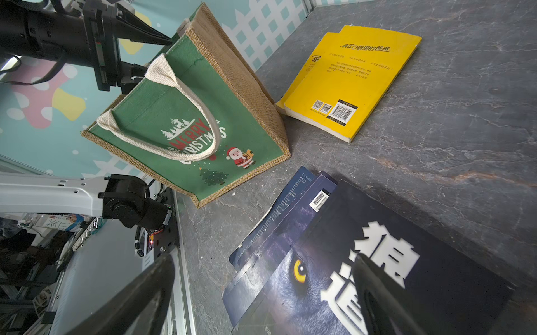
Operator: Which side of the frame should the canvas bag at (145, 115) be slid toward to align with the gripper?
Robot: Right.
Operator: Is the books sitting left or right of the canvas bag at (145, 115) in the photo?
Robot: Right.
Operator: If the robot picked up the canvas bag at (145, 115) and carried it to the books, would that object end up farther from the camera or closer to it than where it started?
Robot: Closer.
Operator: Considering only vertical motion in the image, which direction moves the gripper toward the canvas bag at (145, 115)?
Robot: Up.
